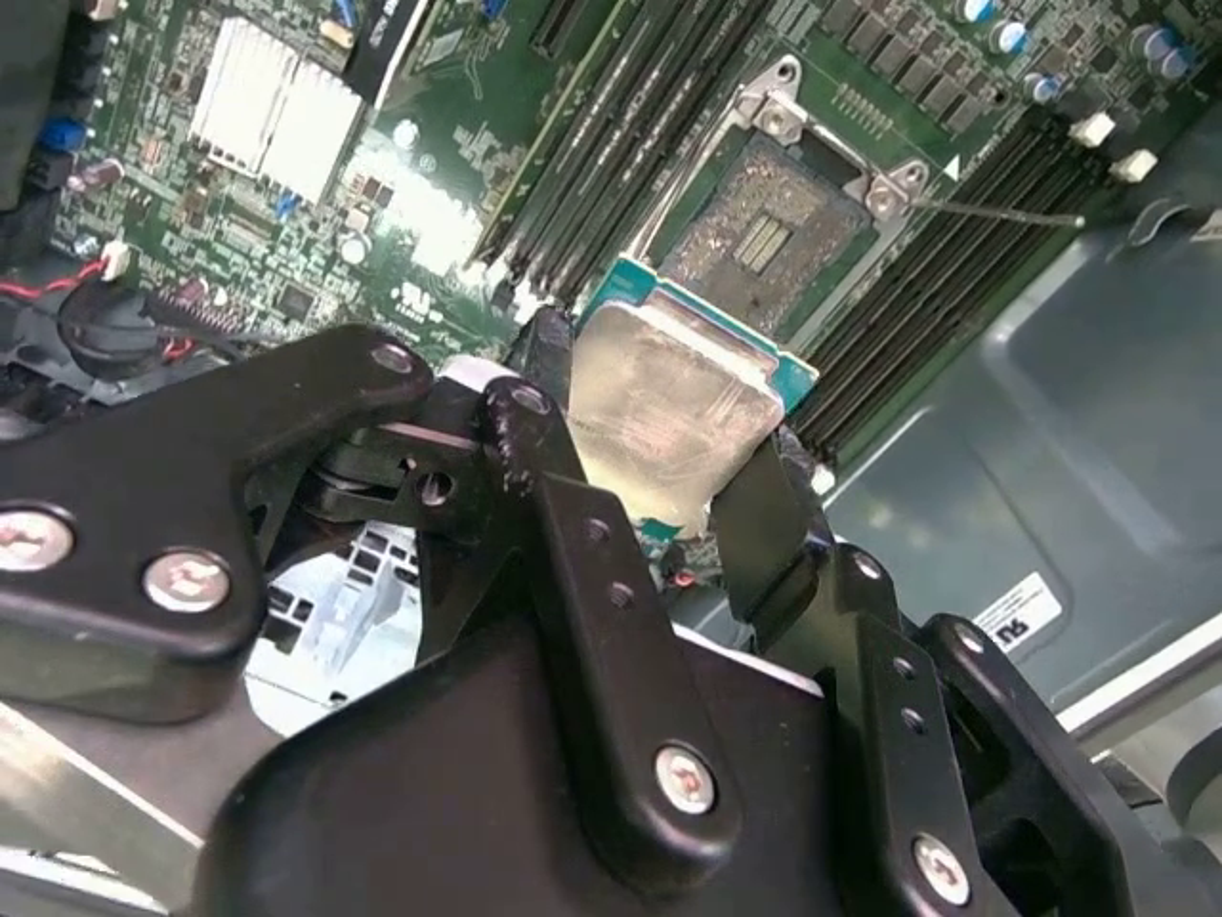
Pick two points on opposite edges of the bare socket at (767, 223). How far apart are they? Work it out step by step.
Actual span ≈ 4.9 cm
Opposite edges: (718, 187), (828, 267)
Span in pixels = √((828 - 718)² + (267 - 187)²) = 136 px
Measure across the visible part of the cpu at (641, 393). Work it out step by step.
Actual span ≈ 4.2 cm
Opposite edges: (571, 348), (745, 462)
Span in pixels = √((745 - 571)² + (462 - 348)²) = 208 px
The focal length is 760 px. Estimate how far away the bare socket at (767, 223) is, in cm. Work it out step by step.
Distance from the camera = focal length · actual span / span in pixels = 760 · 4.9 / 136 = 27.4 cm
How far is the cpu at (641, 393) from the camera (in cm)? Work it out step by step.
Distance from the camera = focal length · actual span / span in pixels = 760 · 4.2 / 208 = 15.3 cm
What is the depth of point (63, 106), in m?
0.240
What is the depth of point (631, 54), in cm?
23.3
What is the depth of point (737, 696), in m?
0.084
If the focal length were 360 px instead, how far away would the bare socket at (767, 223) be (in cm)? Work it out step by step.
Distance from the camera = focal length · actual span / span in pixels = 360 · 4.9 / 136 = 13.0 cm
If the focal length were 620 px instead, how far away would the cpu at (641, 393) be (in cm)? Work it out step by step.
Distance from the camera = focal length · actual span / span in pixels = 620 · 4.2 / 208 = 12.5 cm
